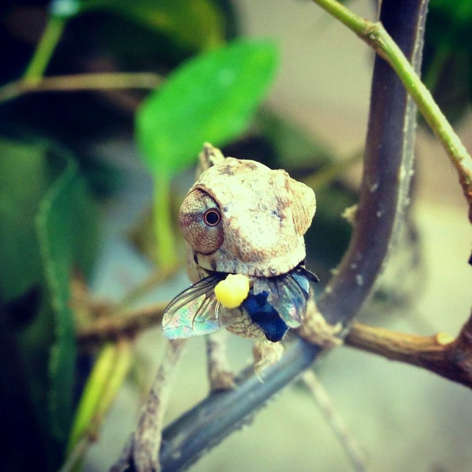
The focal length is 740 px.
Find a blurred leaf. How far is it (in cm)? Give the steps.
Position in the image: (58, 265)
Edges: (60, 440), (68, 157)
Size in pixels = √((68 − 60)² + (440 − 157)²) = 283 px
Actual size ≈ 5.6 cm
Depth = focal length × actual size / size in pixels = 740 × 5.6 / 283 = 14.6 cm
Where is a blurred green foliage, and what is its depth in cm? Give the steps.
Position in the image: (204, 104)
Edges: (143, 156), (274, 44)
Size in pixels = √((274 − 143)² + (156 − 44)²) = 172 px
Actual size ≈ 3.8 cm
Depth = focal length × actual size / size in pixels = 740 × 3.8 / 172 = 16.3 cm
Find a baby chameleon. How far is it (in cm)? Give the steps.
Position in the image: (245, 246)
Edges: (234, 333), (253, 162)
Size in pixels = √((253 − 234)² + (333 − 162)²) = 172 px
Actual size ≈ 1.7 cm
Depth = focal length × actual size / size in pixels = 740 × 1.7 / 172 = 7.3 cm
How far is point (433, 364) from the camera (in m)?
0.097
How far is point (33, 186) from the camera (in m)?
0.167
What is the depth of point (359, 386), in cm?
14.8
